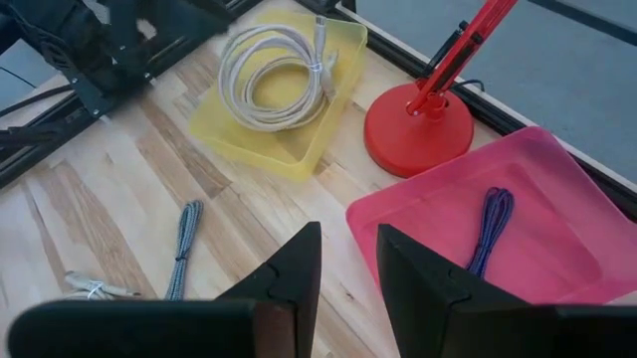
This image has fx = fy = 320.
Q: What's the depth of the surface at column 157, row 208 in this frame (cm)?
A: 48.7 cm.
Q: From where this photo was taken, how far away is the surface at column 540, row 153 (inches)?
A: 15.4 in.
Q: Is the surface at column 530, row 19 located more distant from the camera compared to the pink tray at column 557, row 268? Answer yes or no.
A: Yes.
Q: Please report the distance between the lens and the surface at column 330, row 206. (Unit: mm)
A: 443 mm.
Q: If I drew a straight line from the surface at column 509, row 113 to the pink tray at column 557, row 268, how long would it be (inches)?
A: 8.3 in.
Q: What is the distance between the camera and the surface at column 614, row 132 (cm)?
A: 130.4 cm.
